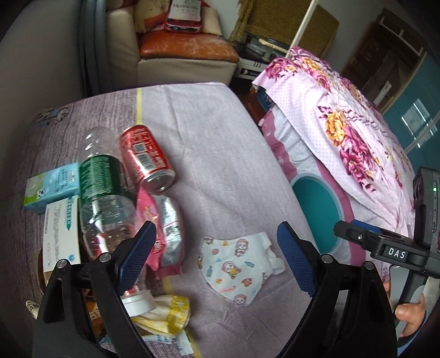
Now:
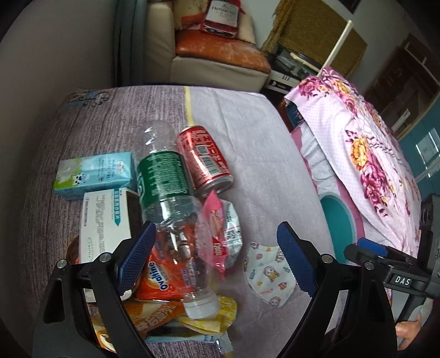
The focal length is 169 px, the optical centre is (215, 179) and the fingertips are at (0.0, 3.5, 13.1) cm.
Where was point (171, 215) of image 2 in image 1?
[97, 215]
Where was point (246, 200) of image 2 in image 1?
[196, 193]
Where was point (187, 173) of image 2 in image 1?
[117, 174]
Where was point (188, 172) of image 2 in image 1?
[124, 172]
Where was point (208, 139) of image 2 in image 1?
[146, 136]
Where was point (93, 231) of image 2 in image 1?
[51, 237]
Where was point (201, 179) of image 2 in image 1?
[137, 177]
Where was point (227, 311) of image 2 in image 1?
[178, 311]
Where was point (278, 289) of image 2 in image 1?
[242, 286]
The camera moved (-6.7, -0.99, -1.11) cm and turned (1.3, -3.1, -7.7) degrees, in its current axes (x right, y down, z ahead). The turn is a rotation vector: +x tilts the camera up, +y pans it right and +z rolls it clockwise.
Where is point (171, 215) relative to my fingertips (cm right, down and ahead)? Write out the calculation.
Same point in image 1: (97, 215)
Lens distortion: too large to triangulate
Depth ≈ 14.1 cm
Right of the camera ≈ -3.8 cm
Down from the camera ≈ 3.1 cm
From the fingertips = (right, down, depth) - fingertips = (-3.8, 3.1, 14.1) - (0.0, 3.5, 13.1) = (-3.8, -0.4, 1.0) cm
Between the fingers? maybe
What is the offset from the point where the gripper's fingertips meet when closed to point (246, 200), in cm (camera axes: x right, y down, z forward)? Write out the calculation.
Same point in image 1: (196, 193)
Lens distortion: small
Without the rotation = (196, 193) rotated by (-1.3, 3.1, 7.7) degrees = (203, 195)
Disparity in x = 203 - 246 = -43 px
Pixels from centre = 203 - 215 = -12 px
Depth = (focal length · move right - pixels from centre · move ahead) / disparity = (169 · (-6.7) - (-12) · (-1.11)) / (-43) = (-1132.3 - 13.32) / (-43) = -1145.62 / (-43) = 26.6 cm
Right of the camera = (x - centre x) · depth / focal length = (246 - 215) · 26.6 / 169 = 4.9 cm
Down from the camera = (y - centre y) · depth / focal length = (200 - 179) · 26.6 / 169 = 3.3 cm
From the fingertips = (right, down, depth) - fingertips = (4.9, 3.3, 26.6) - (0.0, 3.5, 13.1) = (4.9, -0.2, 13.5) cm
Between the fingers? no
